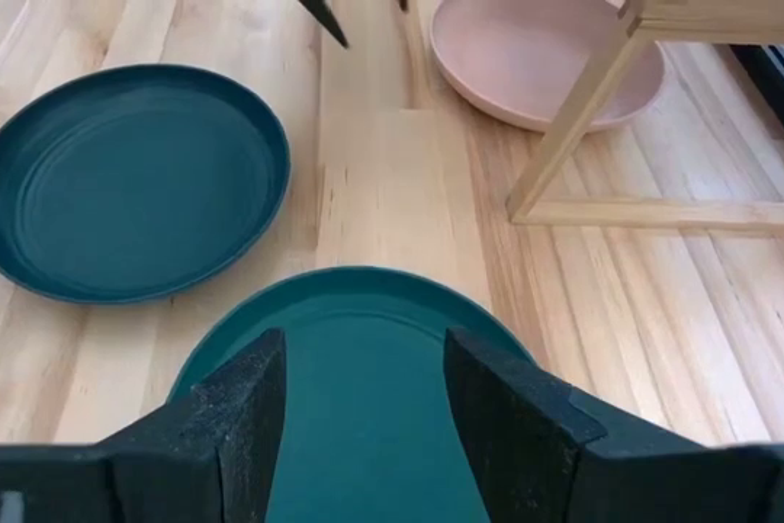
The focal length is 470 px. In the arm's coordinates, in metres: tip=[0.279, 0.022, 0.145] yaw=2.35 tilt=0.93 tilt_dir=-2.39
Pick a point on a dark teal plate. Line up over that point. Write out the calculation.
Dark teal plate: pixel (128, 188)
Going straight down, the gripper lands at: (335, 465)
Gap right in the image ≈ -0.140 m
Gap up in the image ≈ 0.172 m
Image right, in the arm's axes = (cos(yaw), sin(yaw)) = (cos(2.35), sin(2.35)) = (-0.703, 0.711)
Image up, in the arm's axes = (-sin(yaw), cos(yaw)) = (-0.711, -0.703)
Move = gap right · image right + gap up · image up = -0.140 · (-0.703, 0.711) + 0.172 · (-0.711, -0.703) = (-0.024, -0.220) m
Target = tip + move = (0.279, 0.022) + (-0.024, -0.220) = (0.255, -0.198) m
Length of the move = √((-0.024)² + (-0.220)²) = 0.221 m
Lined up already (within 0.02 m)? 0.221 ≥ 0.02, so no
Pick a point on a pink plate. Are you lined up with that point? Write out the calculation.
Pink plate: pixel (514, 45)
Going straight down, the gripper lands at: (335, 465)
Gap right in the image ≈ 0.167 m
Gap up in the image ≈ 0.360 m
Image right, in the arm's axes = (cos(yaw), sin(yaw)) = (cos(2.35), sin(2.35)) = (-0.703, 0.711)
Image up, in the arm's axes = (-sin(yaw), cos(yaw)) = (-0.711, -0.703)
Move = gap right · image right + gap up · image up = 0.167 · (-0.703, 0.711) + 0.360 · (-0.711, -0.703) = (-0.373, -0.134) m
Target = tip + move = (0.279, 0.022) + (-0.373, -0.134) = (-0.094, -0.112) m
Length of the move = √((-0.373)² + (-0.134)²) = 0.396 m
Lined up (within 0.02 m)? 0.396 ≥ 0.02, so no
